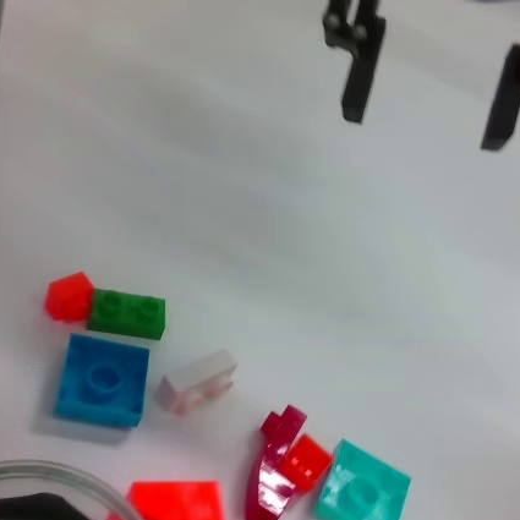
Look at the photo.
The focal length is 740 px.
To shift a zoomed-in viewing window from the blue block @ (105, 372) over to the white block @ (195, 384), would the window move right or left?
right
If the photo were rotated 180 degrees, which side of the small red cube @ (70, 294) would the white block @ (195, 384) be on, left or right?
left
If the hand sits mid-frame, which side of it, left or right, has less room to spare because of the small red cube @ (70, 294)?
left
